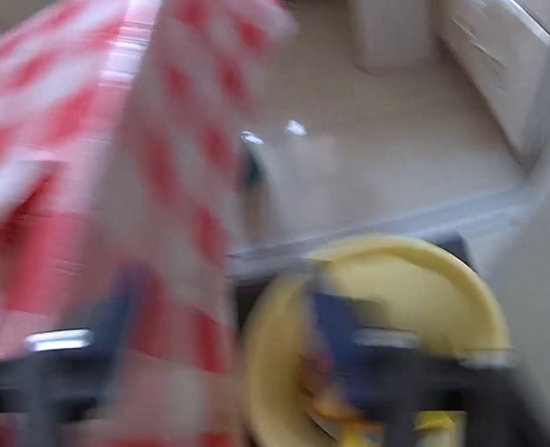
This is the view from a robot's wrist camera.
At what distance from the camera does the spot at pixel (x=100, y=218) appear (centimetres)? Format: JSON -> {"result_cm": 17.5}
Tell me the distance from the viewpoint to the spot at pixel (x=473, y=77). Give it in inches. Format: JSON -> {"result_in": 22.8}
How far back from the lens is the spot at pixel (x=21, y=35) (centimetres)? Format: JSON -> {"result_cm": 35.6}
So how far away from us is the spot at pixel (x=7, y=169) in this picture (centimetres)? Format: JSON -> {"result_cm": 20.5}
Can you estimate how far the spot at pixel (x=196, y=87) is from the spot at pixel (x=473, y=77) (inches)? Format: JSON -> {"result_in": 20.7}
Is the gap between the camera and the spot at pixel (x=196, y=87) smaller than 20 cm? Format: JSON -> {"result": false}
